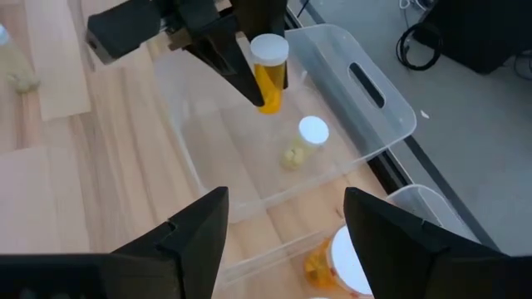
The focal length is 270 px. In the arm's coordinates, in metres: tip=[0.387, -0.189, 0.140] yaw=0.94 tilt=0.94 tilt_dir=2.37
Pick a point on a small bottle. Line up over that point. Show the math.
Small bottle: pixel (270, 48)
Going straight down, the gripper lands at: (246, 261)
Error right in the picture ~ -0.003 m
Error up in the picture ~ 0.116 m
Picture right, in the arm's axes = (cos(yaw), sin(yaw)) = (cos(0.94), sin(0.94)) = (0.590, 0.808)
Picture up, in the arm's axes = (-sin(yaw), cos(yaw)) = (-0.808, 0.590)
Move = error right * picture right + error up * picture up = -0.003 * (0.590, 0.808) + 0.116 * (-0.808, 0.590) = (-0.095, 0.066) m
Target = tip + move = (0.387, -0.189) + (-0.095, 0.066) = (0.292, -0.123) m
Distance to move = sqrt((-0.095)**2 + 0.066**2) = 0.116 m
Lined up before moving (within 0.02 m)? 0.116 >= 0.02, so no
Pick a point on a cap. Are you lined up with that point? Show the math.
Cap: pixel (312, 127)
Going straight down, the gripper lands at: (246, 261)
Error right in the picture ~ 0.044 m
Error up in the picture ~ 0.095 m
Picture right, in the arm's axes = (cos(yaw), sin(yaw)) = (cos(0.94), sin(0.94)) = (0.590, 0.808)
Picture up, in the arm's axes = (-sin(yaw), cos(yaw)) = (-0.808, 0.590)
Move = error right * picture right + error up * picture up = 0.044 * (0.590, 0.808) + 0.095 * (-0.808, 0.590) = (-0.051, 0.092) m
Target = tip + move = (0.387, -0.189) + (-0.051, 0.092) = (0.336, -0.097) m
Distance to move = sqrt((-0.051)**2 + 0.092**2) = 0.105 m
Lined up (within 0.02 m)? 0.105 >= 0.02, so no
